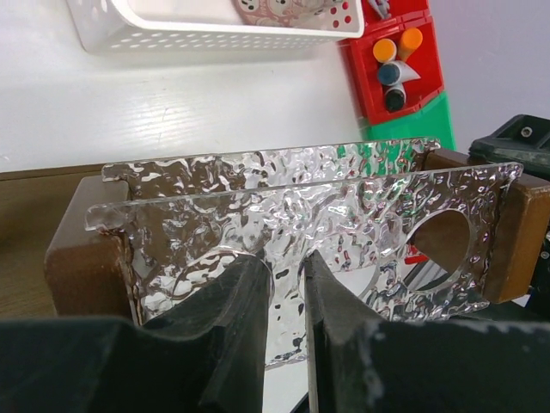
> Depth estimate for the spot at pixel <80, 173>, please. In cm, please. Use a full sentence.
The estimated depth of the spot at pixel <80, 173> from the camera is 25.3 cm.
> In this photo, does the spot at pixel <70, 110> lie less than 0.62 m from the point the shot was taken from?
Yes
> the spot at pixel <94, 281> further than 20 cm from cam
No
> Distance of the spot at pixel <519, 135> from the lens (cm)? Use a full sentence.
The spot at pixel <519, 135> appears at a camera distance of 22.3 cm.
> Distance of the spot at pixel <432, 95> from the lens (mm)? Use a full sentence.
The camera sees the spot at pixel <432, 95> at a depth of 581 mm.
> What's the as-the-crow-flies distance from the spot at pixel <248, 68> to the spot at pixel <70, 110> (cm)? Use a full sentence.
The vector from the spot at pixel <248, 68> to the spot at pixel <70, 110> has a length of 18.9 cm.
